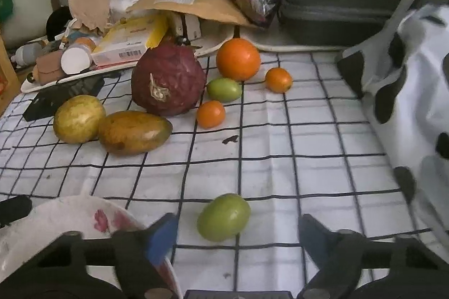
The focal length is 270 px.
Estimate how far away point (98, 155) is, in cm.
25.8
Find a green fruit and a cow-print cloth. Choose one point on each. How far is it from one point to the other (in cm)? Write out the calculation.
Green fruit: pixel (224, 216), depth ≈ 17.5 cm
Cow-print cloth: pixel (440, 82), depth ≈ 18.7 cm
Difference across the image ≈ 21.9 cm
Depth difference = 18.7 - 17.5 = 1.2 cm
Distance = √(difference across the image² + depth difference²) = √(21.9² + 1.2²) = 21.9 cm
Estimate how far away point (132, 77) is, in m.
0.253
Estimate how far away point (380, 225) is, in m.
0.177
